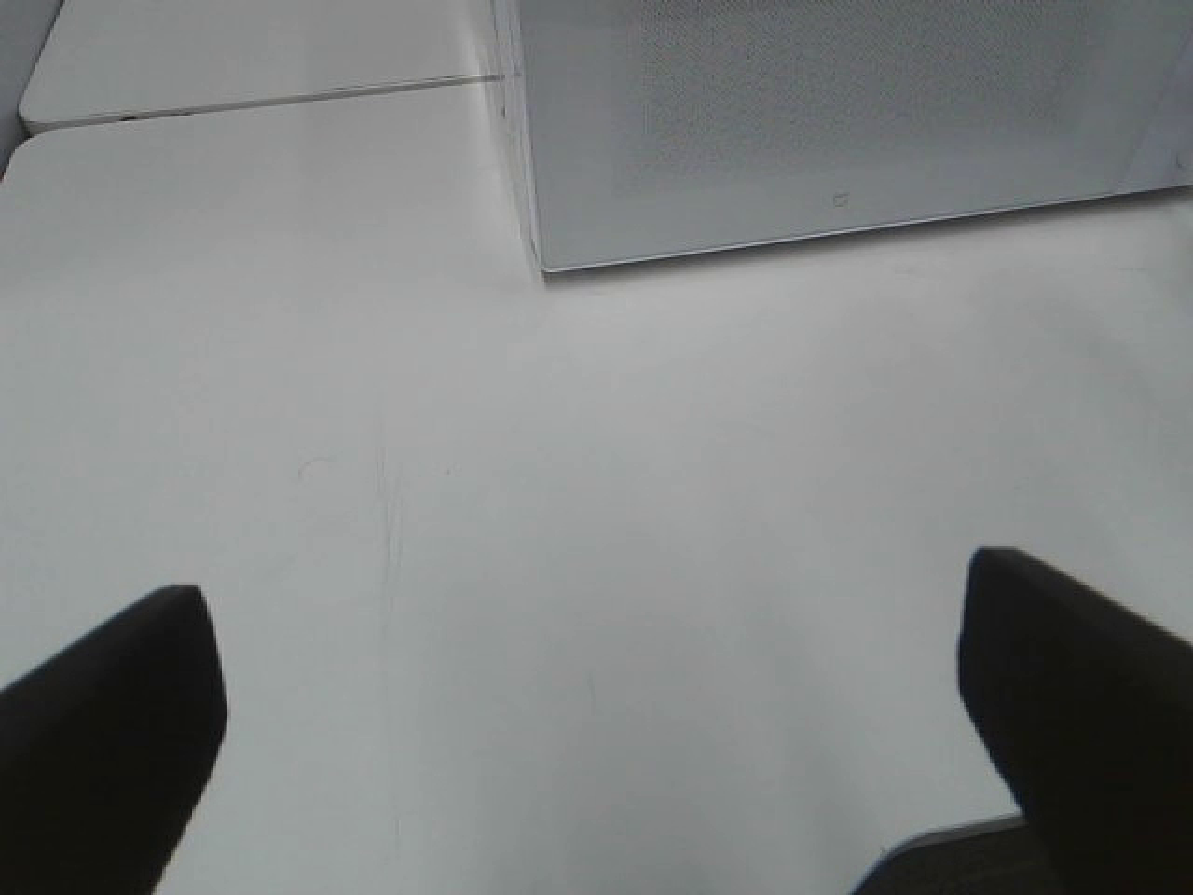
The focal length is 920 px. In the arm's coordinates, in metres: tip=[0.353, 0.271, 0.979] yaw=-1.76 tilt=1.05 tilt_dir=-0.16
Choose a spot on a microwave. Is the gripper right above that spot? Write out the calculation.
Microwave: at (677, 125)
Going straight down, the gripper lands: below the picture
Offset right in the picture: about 0.038 m
Offset up in the picture: about 0.348 m
Picture right, in the arm's axes = (cos(yaw), sin(yaw)) = (cos(-1.76), sin(-1.76)) = (-0.188, -0.982)
Picture up, in the arm's axes = (-sin(yaw), cos(yaw)) = (0.982, -0.188)
Move = offset right * picture right + offset up * picture up = 0.038 * (-0.188, -0.982) + 0.348 * (0.982, -0.188) = (0.335, -0.103) m
New position = tip + move = (0.353, 0.271) + (0.335, -0.103) = (0.688, 0.168) m
Length of the move = sqrt(0.335^2 + (-0.103)^2) = 0.350 m
Lined up (within 0.02 m)? 0.350 >= 0.02, so no
